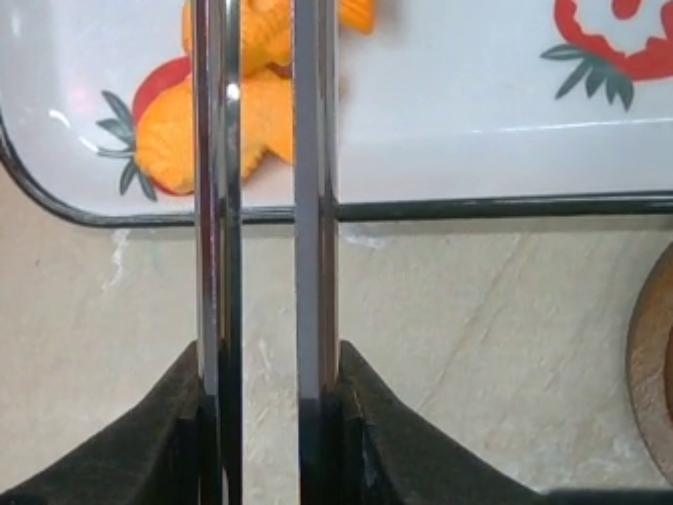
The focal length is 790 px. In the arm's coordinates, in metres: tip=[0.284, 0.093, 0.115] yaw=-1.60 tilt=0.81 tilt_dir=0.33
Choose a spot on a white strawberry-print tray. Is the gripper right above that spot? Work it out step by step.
White strawberry-print tray: pixel (639, 13)
Going straight down, the gripper lands at: (390, 277)
Error right in the picture: about 0.068 m
Error up in the picture: about 0.074 m
Picture right, in the arm's axes = (cos(yaw), sin(yaw)) = (cos(-1.60), sin(-1.60)) = (-0.029, -1.000)
Picture up, in the arm's axes = (-sin(yaw), cos(yaw)) = (1.000, -0.029)
Move = error right * picture right + error up * picture up = 0.068 * (-0.029, -1.000) + 0.074 * (1.000, -0.029) = (0.072, -0.070) m
New position = tip + move = (0.284, 0.093) + (0.072, -0.070) = (0.356, 0.023) m
Distance to move = sqrt(0.072^2 + (-0.070)^2) = 0.100 m
Lined up (within 0.02 m)? 0.100 >= 0.02, so no
